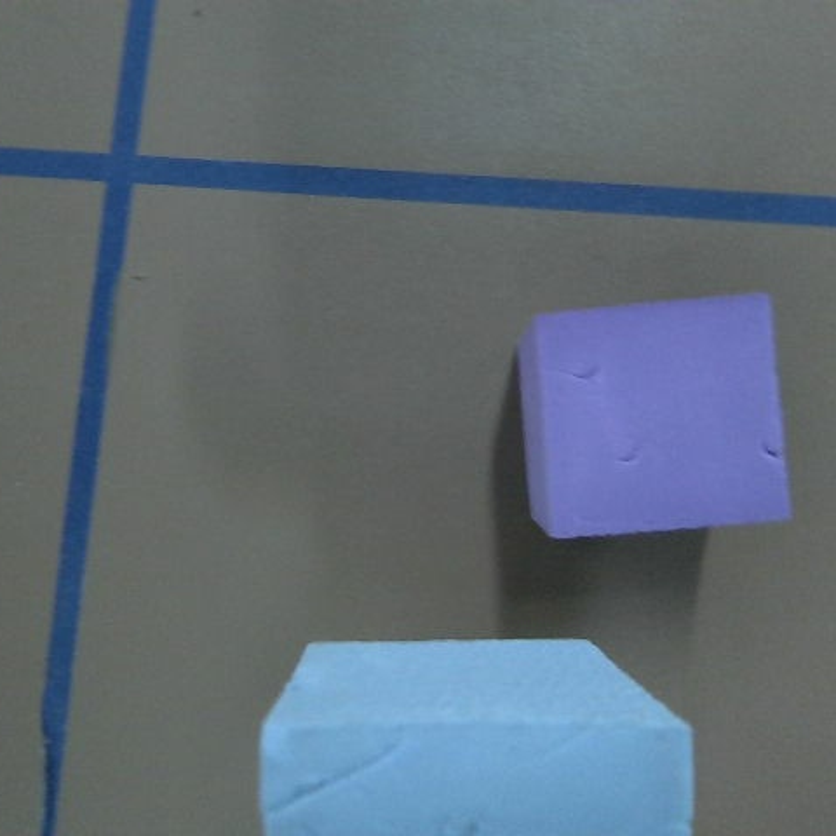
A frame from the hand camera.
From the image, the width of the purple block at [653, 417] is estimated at 6.6cm.
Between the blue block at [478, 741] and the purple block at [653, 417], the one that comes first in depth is the blue block.
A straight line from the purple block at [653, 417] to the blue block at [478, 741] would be 12.0cm long.
